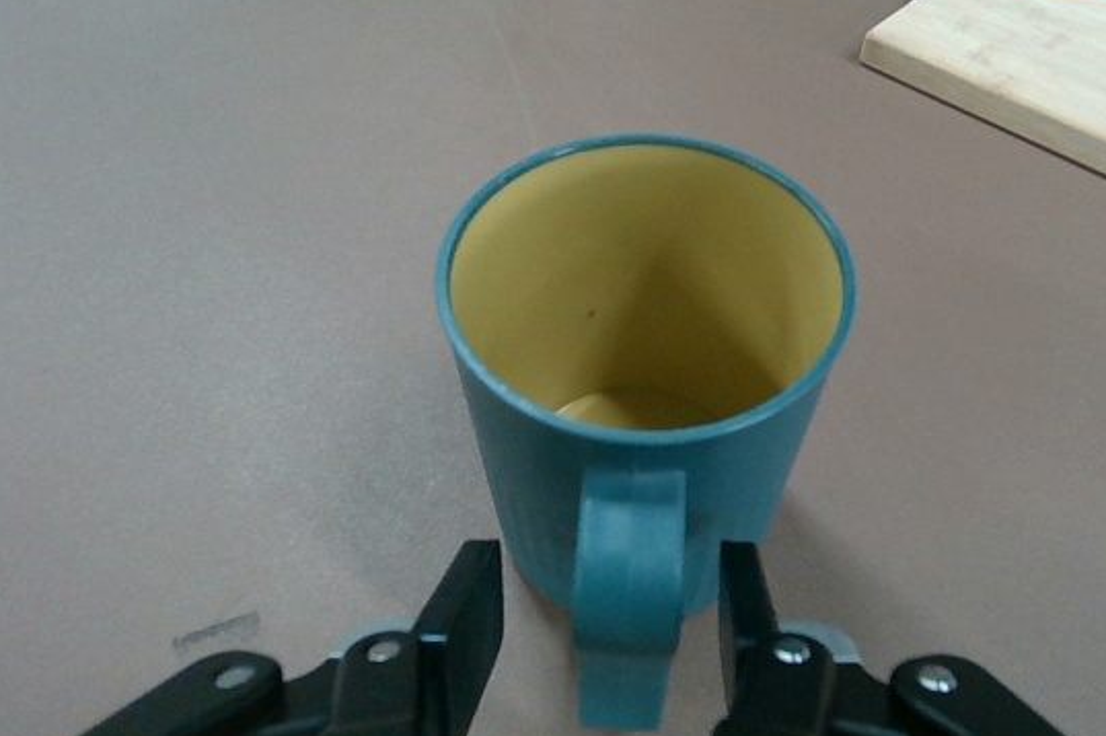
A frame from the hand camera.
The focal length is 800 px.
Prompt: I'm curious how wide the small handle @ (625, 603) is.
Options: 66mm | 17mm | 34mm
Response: 17mm

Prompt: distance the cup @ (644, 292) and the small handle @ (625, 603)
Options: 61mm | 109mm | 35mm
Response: 109mm

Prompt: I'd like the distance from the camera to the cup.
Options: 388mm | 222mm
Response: 222mm

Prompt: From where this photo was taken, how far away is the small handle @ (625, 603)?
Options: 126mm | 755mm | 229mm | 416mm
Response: 126mm

